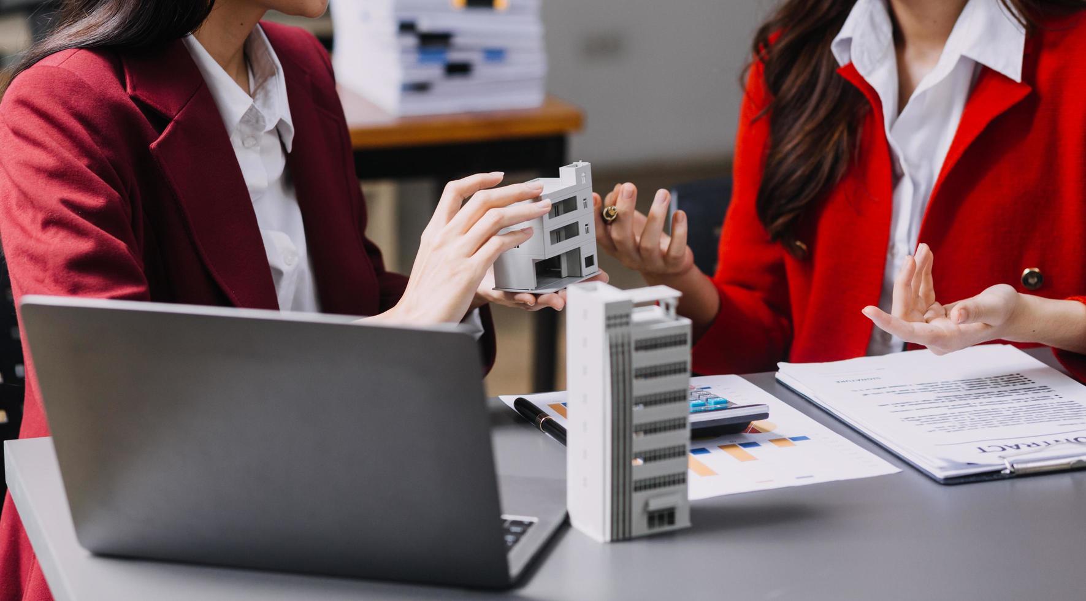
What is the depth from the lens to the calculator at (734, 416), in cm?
207.6
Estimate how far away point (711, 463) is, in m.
2.049
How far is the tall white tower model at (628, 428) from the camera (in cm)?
189.3
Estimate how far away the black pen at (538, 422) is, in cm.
212.5
